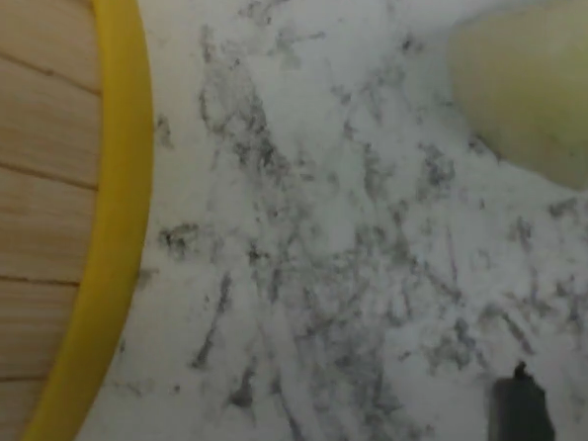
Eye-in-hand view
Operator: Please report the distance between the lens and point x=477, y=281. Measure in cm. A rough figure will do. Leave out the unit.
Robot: 15
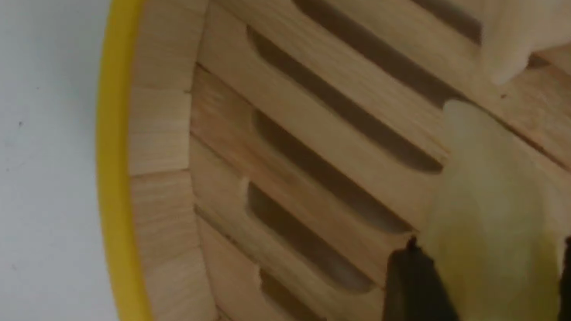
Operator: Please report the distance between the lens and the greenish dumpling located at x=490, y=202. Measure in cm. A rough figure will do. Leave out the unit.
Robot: 13
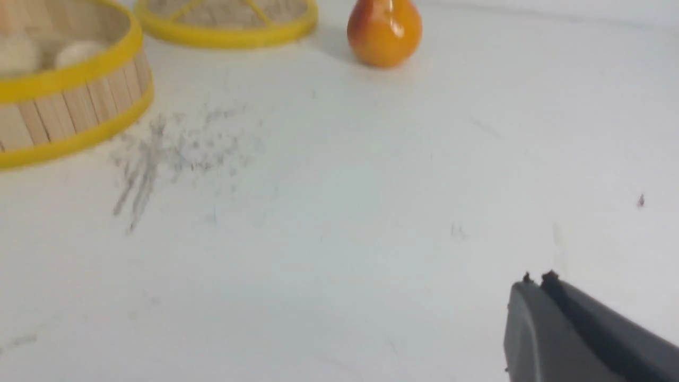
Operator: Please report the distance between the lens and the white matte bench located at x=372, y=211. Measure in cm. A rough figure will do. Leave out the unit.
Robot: 33
